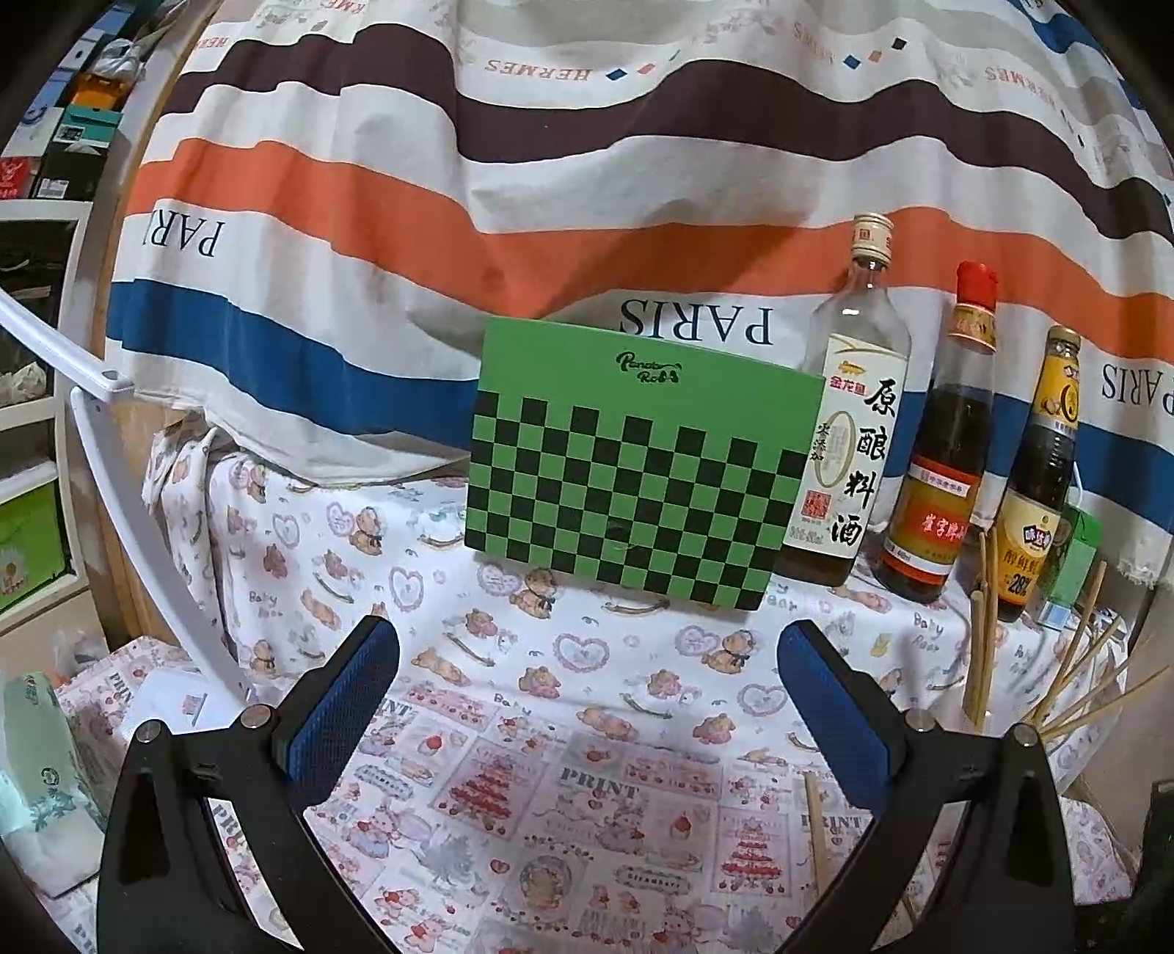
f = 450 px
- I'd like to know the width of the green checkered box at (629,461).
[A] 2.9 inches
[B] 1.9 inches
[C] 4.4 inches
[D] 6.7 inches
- D
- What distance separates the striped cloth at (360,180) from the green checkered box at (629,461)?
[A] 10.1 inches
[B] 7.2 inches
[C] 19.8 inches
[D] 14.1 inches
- A
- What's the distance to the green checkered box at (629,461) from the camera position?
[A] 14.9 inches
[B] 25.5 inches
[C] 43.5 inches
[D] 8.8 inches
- D
